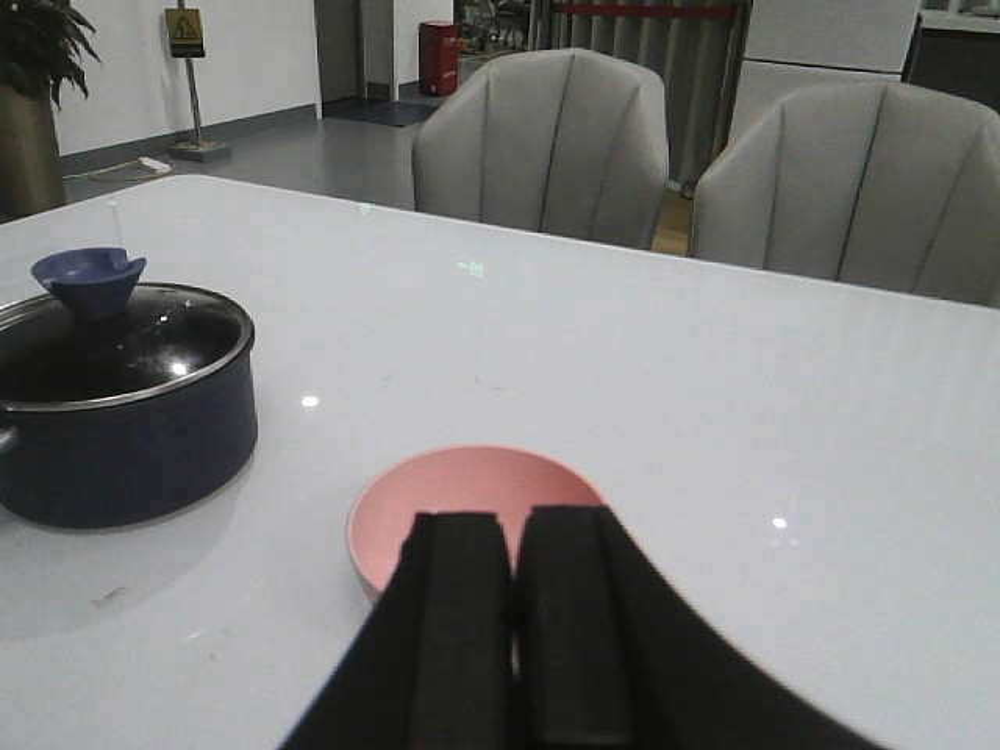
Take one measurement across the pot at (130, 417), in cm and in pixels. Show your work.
Real span ≈ 15.5 cm
Edge pixels: (128, 261), (128, 522)
Span in pixels = 522 − 261 = 261 px
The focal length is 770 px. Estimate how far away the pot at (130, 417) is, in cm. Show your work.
Distance = focal length × real span / span in pixels = 770 × 15.5 / 261 = 45.7 cm
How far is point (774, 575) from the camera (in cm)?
44.3
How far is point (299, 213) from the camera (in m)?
1.008
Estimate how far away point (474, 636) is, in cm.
8.4
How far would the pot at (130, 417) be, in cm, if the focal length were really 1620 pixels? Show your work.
Distance = focal length × real span / span in pixels = 1620 × 15.5 / 261 = 96.2 cm
